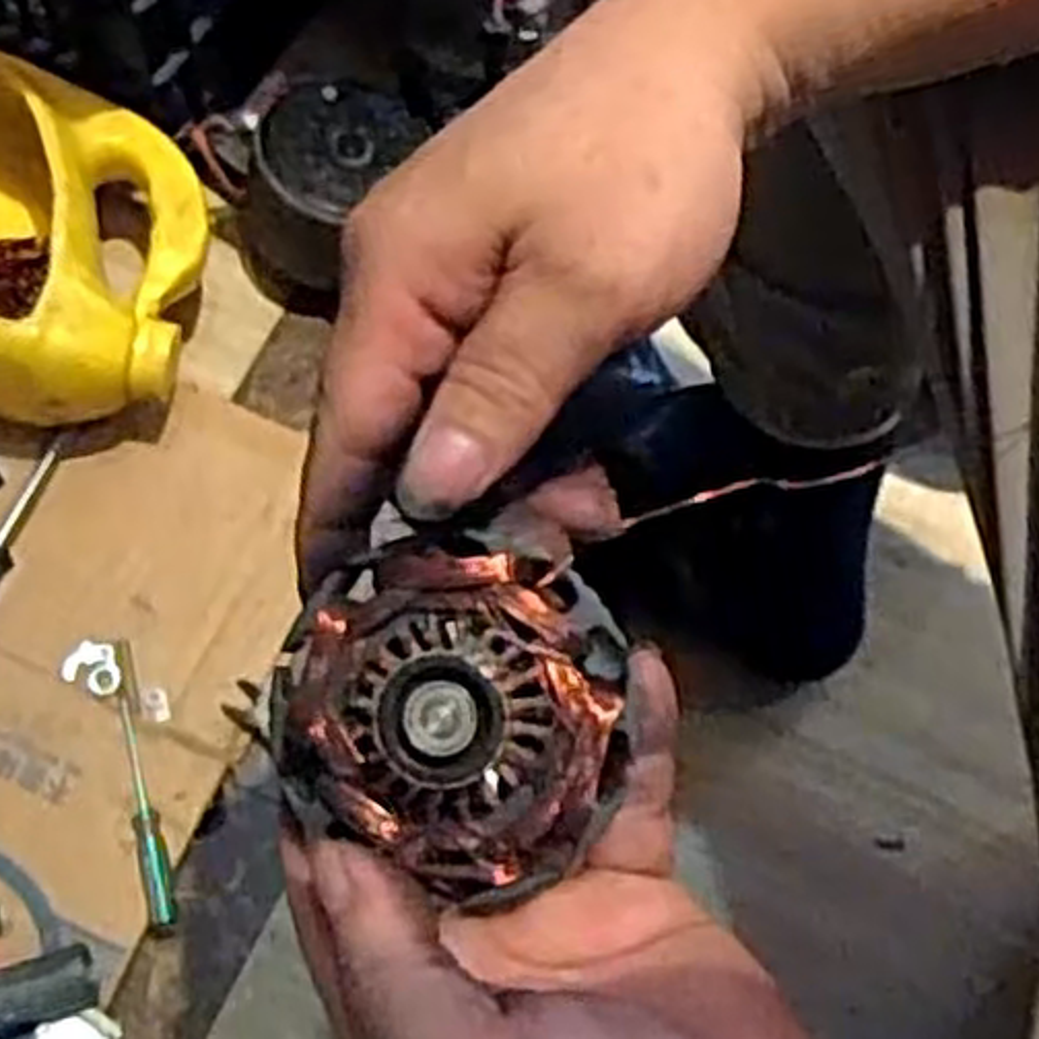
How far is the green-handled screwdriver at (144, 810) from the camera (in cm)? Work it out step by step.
Edges: (124, 690), (166, 934)
Actual span across the line of sight: about 11.8 cm
Span in pixels = sqrt((166 - 124)^2 + (934 - 690)^2) = 248 px
Focal length: about 1410 px
Distance from the camera = focal length * actual span / span in pixels = 1410 * 11.8 / 248 = 67.1 cm
